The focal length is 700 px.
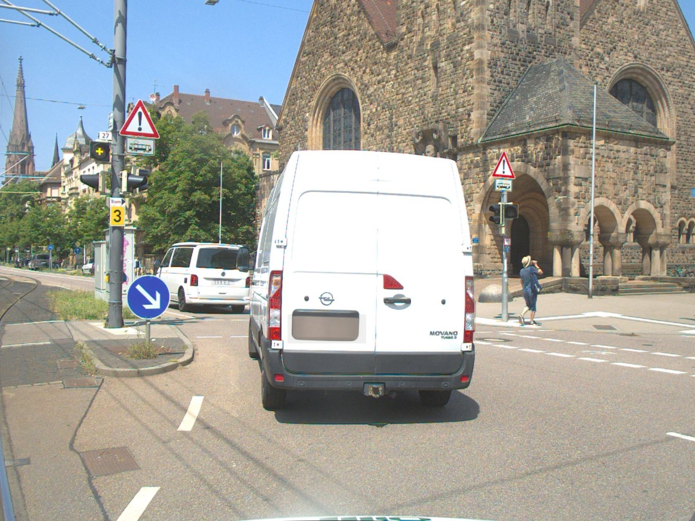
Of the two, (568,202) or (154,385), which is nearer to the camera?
(154,385)

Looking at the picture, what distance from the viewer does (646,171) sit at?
32.2 m

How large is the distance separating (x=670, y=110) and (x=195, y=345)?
1642 inches

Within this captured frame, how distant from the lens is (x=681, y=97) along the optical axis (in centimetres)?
4521

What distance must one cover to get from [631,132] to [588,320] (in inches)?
587

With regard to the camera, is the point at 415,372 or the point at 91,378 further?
the point at 91,378

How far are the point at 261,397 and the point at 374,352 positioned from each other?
1975 mm

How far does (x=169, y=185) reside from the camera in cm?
5409

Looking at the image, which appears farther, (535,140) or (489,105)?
(489,105)

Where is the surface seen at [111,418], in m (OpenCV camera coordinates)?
(-2.21, 1.41, 6.56)

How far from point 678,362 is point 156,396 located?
27.9 ft

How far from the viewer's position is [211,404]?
23.8ft

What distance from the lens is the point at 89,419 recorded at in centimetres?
647

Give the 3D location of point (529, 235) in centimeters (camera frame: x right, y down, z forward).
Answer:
(961, -127, 3716)

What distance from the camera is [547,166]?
3038cm

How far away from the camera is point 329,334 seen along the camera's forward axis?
245 inches

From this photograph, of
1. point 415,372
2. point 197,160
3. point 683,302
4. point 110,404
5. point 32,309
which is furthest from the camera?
point 197,160

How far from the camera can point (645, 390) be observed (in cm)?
875

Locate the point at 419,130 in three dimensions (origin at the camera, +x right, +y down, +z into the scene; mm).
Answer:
(3835, -6571, 37199)

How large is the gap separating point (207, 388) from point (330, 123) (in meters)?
40.9

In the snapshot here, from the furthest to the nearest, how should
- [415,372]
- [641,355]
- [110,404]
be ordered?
[641,355] → [110,404] → [415,372]

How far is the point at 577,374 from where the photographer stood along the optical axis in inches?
393

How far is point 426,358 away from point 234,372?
371 cm
